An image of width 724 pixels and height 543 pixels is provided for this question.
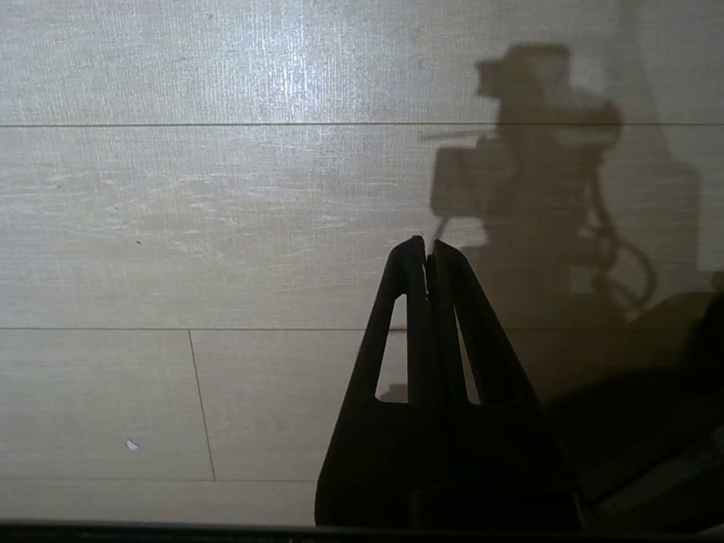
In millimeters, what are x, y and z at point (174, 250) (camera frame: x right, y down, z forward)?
(-173, -20, 463)

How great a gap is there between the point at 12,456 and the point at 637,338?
69.4cm

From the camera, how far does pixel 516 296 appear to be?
0.46 m

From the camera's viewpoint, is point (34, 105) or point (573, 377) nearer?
point (34, 105)

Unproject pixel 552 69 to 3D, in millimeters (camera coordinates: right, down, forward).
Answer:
(155, -165, 391)

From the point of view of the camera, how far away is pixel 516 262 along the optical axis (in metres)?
0.45

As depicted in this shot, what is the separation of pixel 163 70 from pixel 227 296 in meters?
0.20

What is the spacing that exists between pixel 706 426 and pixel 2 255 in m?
0.59

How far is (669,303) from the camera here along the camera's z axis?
0.46m

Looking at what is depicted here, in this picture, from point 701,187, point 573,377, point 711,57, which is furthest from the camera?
point 573,377

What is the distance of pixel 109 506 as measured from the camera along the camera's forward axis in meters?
0.59

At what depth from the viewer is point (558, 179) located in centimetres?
42.3

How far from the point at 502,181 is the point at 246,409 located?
0.35 meters

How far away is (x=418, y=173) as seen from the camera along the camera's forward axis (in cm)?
42.7

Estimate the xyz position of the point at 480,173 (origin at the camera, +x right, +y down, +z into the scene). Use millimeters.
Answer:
(103, -86, 424)

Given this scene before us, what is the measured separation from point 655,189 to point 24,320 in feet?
2.02

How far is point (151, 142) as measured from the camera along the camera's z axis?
0.43 meters

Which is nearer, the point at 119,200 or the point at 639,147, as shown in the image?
the point at 639,147

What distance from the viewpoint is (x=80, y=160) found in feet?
1.44

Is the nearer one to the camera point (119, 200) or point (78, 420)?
point (119, 200)

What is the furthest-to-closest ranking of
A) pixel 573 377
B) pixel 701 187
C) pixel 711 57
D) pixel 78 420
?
pixel 78 420 > pixel 573 377 > pixel 701 187 > pixel 711 57

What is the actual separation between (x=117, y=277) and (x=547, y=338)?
16.60 inches

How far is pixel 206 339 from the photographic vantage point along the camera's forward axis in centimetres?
49.6
